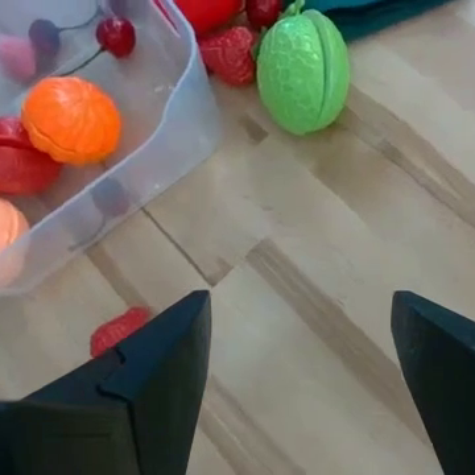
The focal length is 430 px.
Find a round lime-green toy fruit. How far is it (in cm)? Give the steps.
Location: (302, 57)
Edges: (257, 67), (348, 67)
Size in the image = 348 - 257 = 91 px
Physical size: about 4.8 cm
Distance = focal length * physical size / size in the image = 430 * 4.8 / 91 = 22.7 cm
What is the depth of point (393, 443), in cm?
21.4
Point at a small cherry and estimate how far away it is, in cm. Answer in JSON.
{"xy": [114, 31], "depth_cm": 26.7}
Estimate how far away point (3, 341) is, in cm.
25.8
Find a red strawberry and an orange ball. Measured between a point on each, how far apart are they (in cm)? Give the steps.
Red strawberry: at (226, 48), depth: about 24.7 cm
Orange ball: at (70, 112), depth: about 22.9 cm
Gap across the image: about 9.2 cm
Depth gap = 24.7 - 22.9 = 1.8 cm
Total distance = sqrt(gap across the image^2 + depth gap^2) = sqrt(9.2^2 + 1.8^2) = 9.4 cm
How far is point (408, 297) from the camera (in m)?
0.102
